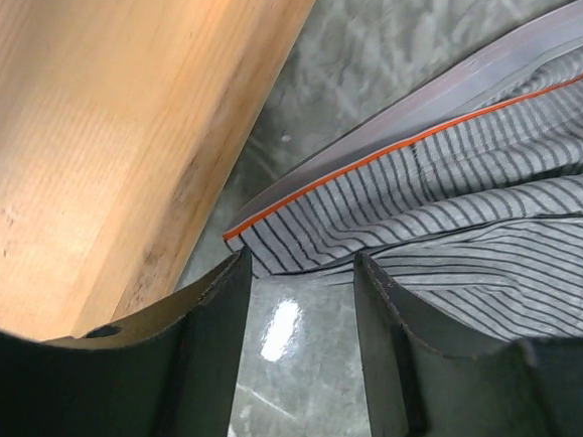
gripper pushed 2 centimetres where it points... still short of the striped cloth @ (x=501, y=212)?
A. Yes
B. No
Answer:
A.
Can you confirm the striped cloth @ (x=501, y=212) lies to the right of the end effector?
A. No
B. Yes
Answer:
B.
